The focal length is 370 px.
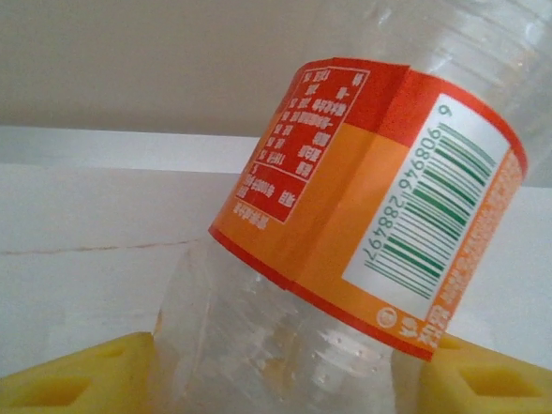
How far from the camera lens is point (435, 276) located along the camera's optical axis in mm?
69

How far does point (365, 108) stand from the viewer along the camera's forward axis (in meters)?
0.072

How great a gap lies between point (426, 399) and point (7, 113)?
6.51 inches

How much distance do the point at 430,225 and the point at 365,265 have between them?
0.58 inches

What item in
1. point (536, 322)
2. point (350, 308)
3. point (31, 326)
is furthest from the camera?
point (536, 322)

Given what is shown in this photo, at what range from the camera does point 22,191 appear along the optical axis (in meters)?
0.118

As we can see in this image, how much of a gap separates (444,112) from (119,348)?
8.3 cm

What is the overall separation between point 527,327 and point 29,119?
0.665 ft

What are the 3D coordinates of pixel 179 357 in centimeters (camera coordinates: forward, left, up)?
(7.5, 2.0, -3.1)

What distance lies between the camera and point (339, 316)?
0.064 metres

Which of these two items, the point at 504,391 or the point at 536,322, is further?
the point at 536,322

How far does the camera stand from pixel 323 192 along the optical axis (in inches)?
2.74

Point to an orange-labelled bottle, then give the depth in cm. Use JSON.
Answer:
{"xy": [370, 194], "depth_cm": 6.8}

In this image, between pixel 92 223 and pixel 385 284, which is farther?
pixel 92 223

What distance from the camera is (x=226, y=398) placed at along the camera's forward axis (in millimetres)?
68

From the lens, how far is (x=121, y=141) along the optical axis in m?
0.135

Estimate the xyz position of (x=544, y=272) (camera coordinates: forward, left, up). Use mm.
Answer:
(140, -102, -25)

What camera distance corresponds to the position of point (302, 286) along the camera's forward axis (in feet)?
0.217
